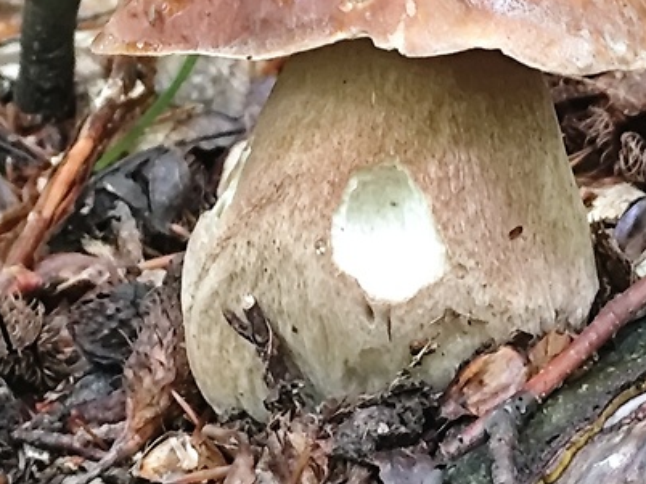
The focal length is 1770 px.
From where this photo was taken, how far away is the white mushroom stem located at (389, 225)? 30.7 cm or so.
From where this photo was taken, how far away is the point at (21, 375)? 34.7 cm or so.
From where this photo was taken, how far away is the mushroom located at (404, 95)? 31.0 cm or so.
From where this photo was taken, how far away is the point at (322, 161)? 31.2 cm or so.
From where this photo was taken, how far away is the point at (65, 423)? 34.1 cm or so.
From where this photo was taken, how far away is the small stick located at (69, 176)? 38.9 cm or so.
